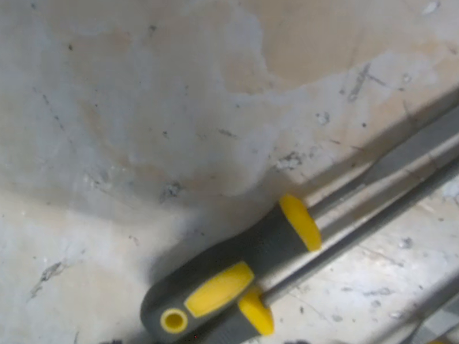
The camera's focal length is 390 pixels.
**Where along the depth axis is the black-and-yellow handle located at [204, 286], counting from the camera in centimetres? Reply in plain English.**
About 11.7 cm from the camera.

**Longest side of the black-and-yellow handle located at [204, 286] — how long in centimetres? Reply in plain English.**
I make the black-and-yellow handle located at [204, 286] about 6.1 cm.

